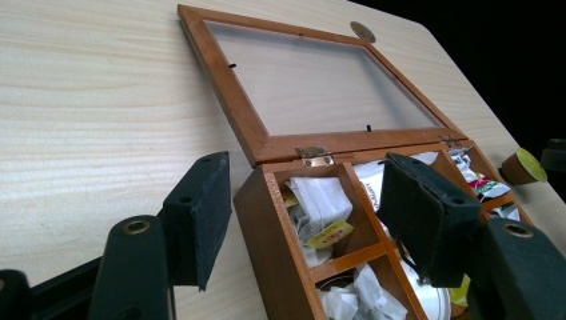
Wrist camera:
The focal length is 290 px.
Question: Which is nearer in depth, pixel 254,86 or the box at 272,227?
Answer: The box at 272,227.

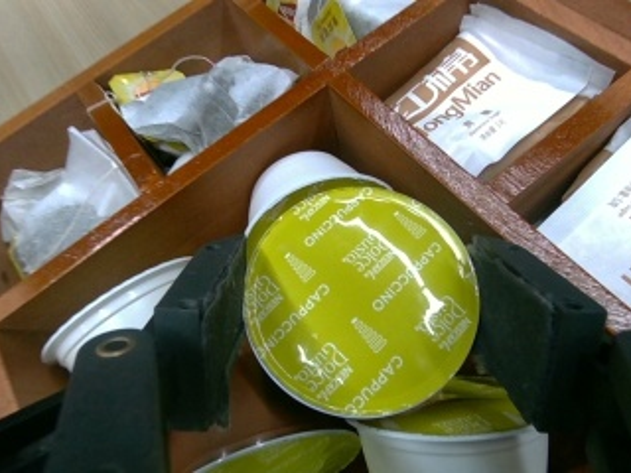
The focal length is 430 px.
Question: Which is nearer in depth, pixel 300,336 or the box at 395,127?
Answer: Pixel 300,336.

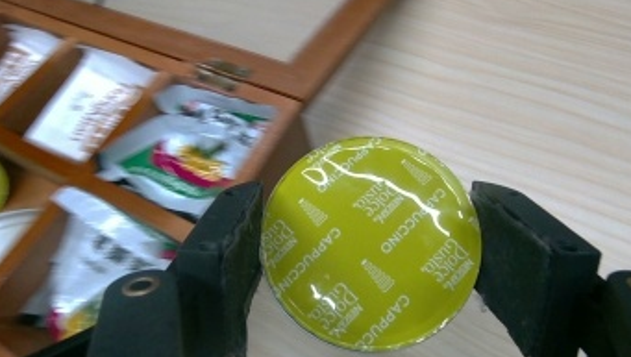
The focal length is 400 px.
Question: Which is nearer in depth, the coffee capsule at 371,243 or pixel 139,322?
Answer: Pixel 139,322.

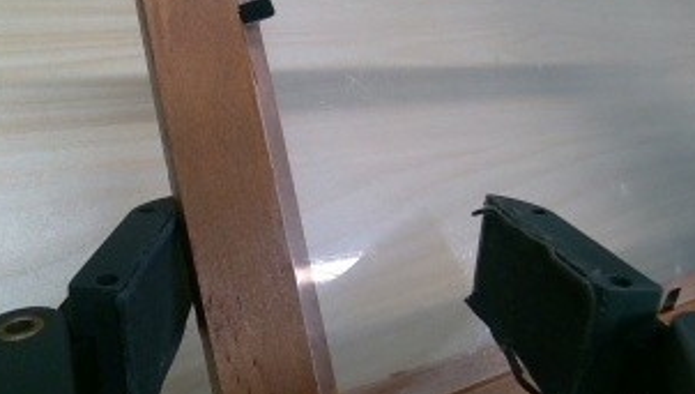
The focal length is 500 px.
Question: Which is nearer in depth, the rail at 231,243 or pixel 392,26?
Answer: The rail at 231,243.

